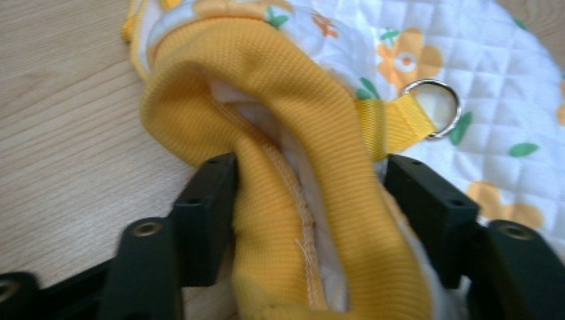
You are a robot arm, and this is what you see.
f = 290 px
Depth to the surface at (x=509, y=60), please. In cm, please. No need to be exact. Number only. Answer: 11
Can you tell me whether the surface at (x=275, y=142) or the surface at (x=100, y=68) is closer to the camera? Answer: surface at (x=275, y=142)
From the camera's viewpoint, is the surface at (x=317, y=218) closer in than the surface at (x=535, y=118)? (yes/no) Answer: yes
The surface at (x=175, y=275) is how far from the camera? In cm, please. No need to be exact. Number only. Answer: 5
